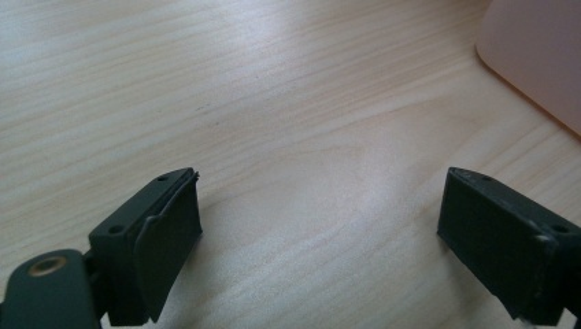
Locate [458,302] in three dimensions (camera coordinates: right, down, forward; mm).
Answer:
(52, 43, 91)

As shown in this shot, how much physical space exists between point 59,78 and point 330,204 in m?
0.134

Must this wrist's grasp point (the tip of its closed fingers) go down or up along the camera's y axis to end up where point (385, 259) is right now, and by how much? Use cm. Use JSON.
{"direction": "down", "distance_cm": 2.4}

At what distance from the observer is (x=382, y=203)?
0.107 metres

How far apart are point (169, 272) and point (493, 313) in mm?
95

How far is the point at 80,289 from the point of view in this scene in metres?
0.049

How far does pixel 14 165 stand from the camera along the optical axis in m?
0.113

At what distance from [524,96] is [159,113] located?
15.9 cm

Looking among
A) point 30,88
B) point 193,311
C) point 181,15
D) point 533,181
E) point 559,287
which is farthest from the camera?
point 181,15

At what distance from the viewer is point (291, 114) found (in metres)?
0.126

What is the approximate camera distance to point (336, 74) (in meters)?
0.137

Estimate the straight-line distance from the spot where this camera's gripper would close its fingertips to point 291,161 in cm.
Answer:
1.3

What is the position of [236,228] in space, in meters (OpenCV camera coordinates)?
(-0.019, 0.022, 0.102)

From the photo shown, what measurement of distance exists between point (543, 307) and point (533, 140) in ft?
0.281

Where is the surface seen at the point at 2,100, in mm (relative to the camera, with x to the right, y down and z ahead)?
(-125, -28, 128)

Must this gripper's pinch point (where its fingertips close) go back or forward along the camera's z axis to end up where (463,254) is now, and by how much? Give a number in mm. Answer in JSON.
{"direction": "back", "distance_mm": 33}

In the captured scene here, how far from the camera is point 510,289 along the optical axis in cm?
6.6

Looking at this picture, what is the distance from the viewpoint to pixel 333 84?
0.440 feet

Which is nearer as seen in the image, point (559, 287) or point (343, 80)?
point (559, 287)

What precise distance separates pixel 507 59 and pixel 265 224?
0.124 metres

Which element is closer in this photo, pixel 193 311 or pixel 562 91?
pixel 193 311

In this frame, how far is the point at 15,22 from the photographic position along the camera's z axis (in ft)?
0.498

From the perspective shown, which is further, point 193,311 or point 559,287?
point 193,311

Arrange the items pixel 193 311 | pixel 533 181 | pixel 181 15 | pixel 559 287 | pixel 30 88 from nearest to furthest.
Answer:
pixel 559 287 < pixel 193 311 < pixel 533 181 < pixel 30 88 < pixel 181 15

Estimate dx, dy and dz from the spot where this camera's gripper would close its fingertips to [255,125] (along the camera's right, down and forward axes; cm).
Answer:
(-2.4, -2.4, 0.9)

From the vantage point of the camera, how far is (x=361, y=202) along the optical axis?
0.352ft

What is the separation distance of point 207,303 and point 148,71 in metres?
0.105
